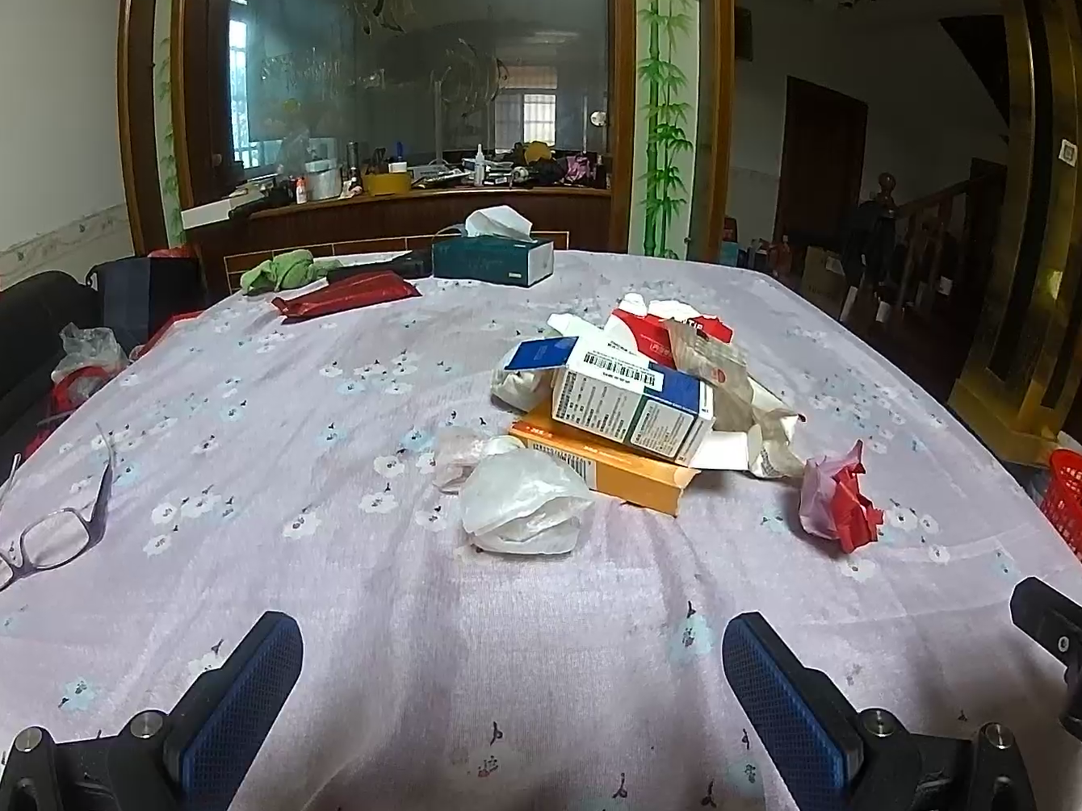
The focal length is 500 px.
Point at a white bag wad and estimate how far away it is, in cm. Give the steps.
Pixel: (526, 504)
Edges: (464, 481), (580, 528)
Apparent size = sqrt((580 - 464)^2 + (528 - 481)^2) = 125 px
True size ≈ 5.5 cm
Distance = focal length * true size / apparent size = 500 * 5.5 / 125 = 22.0 cm
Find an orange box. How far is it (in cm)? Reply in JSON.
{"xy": [610, 472], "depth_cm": 25.3}
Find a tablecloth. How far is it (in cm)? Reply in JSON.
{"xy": [372, 387], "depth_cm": 37.7}
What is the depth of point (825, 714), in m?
0.064
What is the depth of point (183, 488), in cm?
27.1
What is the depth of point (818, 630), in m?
0.186
